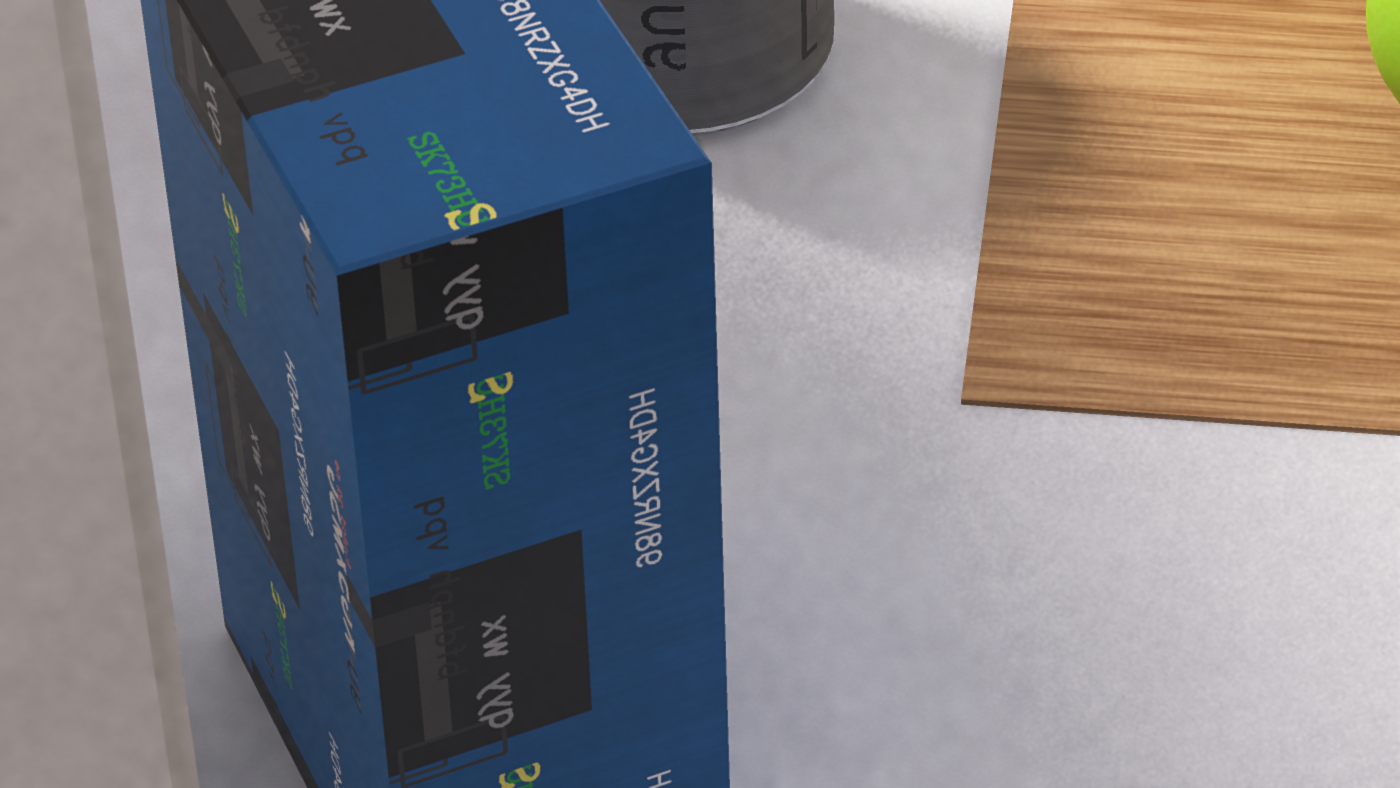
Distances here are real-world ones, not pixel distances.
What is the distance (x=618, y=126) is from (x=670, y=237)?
1.9cm

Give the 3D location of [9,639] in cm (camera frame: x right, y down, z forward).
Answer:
(-7.6, 2.7, 50.8)

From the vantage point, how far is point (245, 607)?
0.826 meters

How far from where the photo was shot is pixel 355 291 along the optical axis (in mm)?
679

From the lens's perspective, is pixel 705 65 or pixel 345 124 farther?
pixel 705 65

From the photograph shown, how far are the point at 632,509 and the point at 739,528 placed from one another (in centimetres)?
13.6

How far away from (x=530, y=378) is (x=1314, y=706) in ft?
0.640

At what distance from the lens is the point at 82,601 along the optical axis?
50.7cm

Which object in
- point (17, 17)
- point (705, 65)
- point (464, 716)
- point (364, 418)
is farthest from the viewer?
point (705, 65)

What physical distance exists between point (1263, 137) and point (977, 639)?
155mm

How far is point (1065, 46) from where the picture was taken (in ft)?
3.183

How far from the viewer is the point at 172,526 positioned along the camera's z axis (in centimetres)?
87.3

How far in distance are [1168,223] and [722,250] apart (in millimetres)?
90

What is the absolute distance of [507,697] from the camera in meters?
0.750

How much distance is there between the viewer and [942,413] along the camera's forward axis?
2.921 feet

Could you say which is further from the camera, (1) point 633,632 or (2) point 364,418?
(1) point 633,632

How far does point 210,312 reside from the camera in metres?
0.775

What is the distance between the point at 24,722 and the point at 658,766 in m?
0.269

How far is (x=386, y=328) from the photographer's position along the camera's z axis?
2.253ft

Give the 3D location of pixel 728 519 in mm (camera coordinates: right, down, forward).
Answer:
(5, 24, 870)

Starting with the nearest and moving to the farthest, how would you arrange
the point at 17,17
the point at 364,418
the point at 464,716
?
1. the point at 17,17
2. the point at 364,418
3. the point at 464,716

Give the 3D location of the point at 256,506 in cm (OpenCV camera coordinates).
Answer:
(-7.6, 1.9, 78.8)
